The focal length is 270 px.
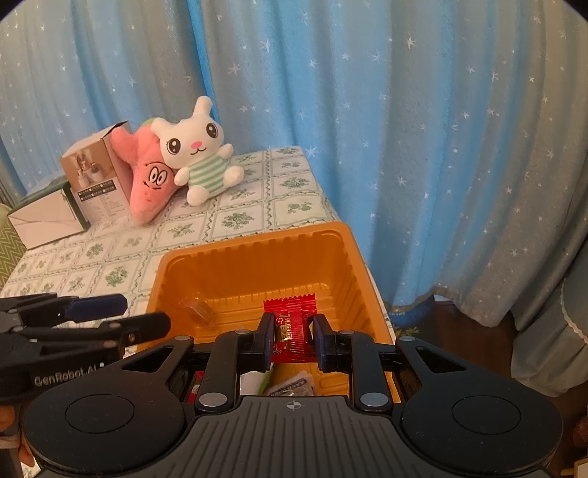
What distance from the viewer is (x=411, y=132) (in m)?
0.576

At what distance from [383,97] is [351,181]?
0.821ft

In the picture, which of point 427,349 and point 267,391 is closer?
point 427,349

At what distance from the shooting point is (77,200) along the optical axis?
0.463 metres

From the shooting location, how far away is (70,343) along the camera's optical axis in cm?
9.0

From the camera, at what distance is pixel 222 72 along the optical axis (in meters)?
0.504

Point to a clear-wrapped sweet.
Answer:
[196, 309]

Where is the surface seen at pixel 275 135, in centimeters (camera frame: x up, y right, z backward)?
(28.6, -4.1, -62.1)

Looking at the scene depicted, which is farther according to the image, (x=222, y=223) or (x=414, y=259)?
(x=414, y=259)

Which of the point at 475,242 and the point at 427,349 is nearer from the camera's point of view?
the point at 427,349

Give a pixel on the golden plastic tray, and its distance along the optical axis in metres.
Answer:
(253, 253), 0.295 metres

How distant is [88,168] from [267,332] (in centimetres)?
54.9

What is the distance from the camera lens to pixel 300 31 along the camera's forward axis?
467 mm

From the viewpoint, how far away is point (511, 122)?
0.503 metres

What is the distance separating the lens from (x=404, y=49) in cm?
44.3

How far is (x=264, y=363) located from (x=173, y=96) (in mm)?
659

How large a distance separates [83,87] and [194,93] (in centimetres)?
46.5

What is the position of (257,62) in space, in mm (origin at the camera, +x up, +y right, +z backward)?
(416, -76, -488)

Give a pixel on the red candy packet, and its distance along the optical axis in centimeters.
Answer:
(292,329), 13.6 centimeters

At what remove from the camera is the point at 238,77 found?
515 mm
